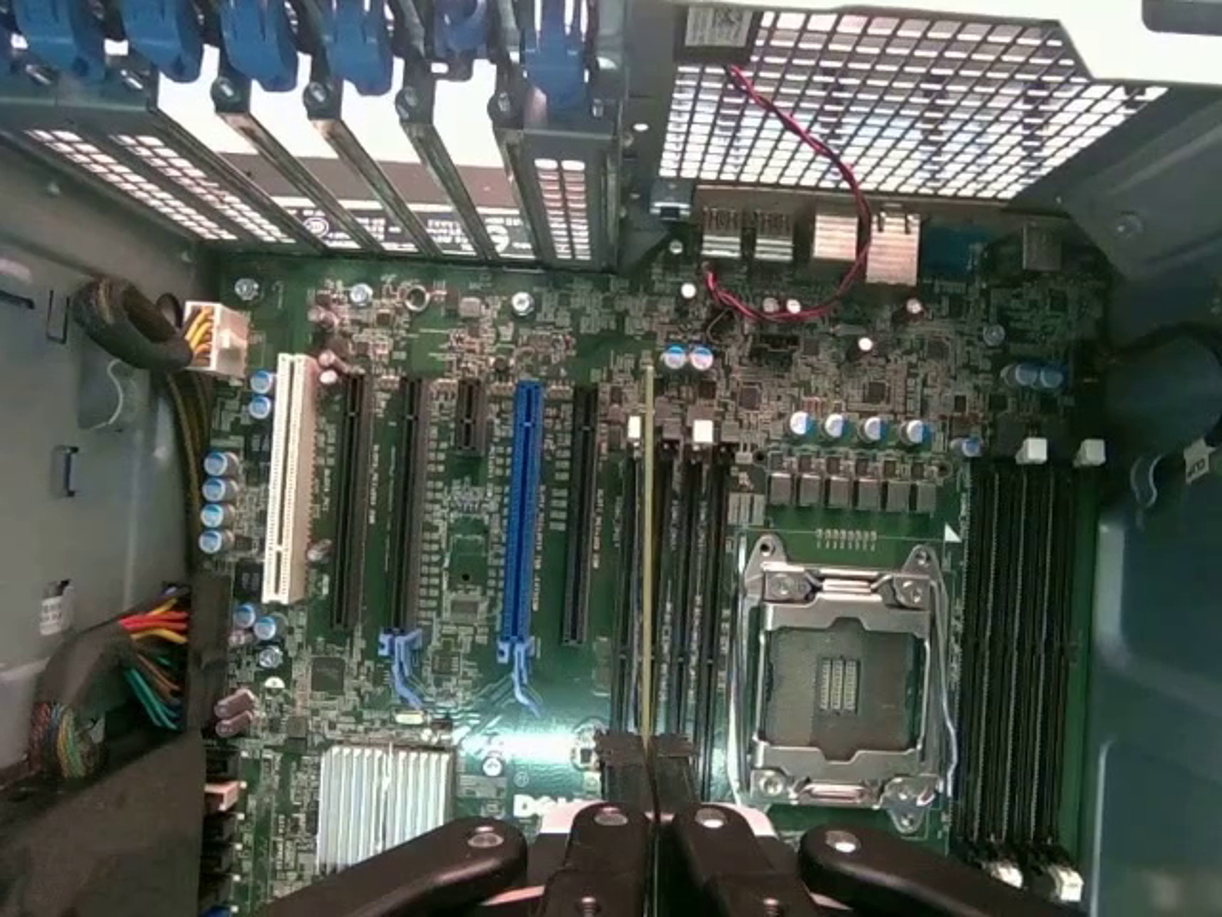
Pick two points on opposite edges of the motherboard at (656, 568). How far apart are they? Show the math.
True size ≈ 28.4 cm
Opposite edges: (236, 584), (1032, 554)
Apparent size = sqrt((1032 - 236)^2 + (584 - 554)^2) = 797 px
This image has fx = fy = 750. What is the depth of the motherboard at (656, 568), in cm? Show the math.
Distance = focal length * true size / apparent size = 750 * 28.4 / 797 = 26.7 cm
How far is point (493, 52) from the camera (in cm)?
16.0
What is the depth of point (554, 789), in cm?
26.9
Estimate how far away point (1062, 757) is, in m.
0.266
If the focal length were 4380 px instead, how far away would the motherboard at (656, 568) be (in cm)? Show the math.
Distance = focal length * true size / apparent size = 4380 * 28.4 / 797 = 156.1 cm
